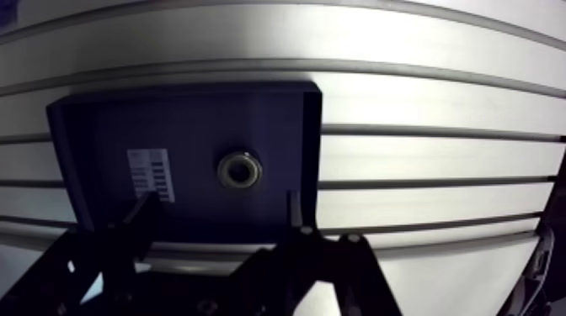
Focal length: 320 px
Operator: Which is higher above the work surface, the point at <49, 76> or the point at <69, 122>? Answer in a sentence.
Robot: It's the point at <69, 122>.
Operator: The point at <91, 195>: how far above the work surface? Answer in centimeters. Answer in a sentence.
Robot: Its height is 2.0 cm.
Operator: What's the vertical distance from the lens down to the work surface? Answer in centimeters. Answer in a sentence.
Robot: It's 23.4 cm up.
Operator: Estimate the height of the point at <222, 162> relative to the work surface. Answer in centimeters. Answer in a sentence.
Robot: It's 1.7 cm up.
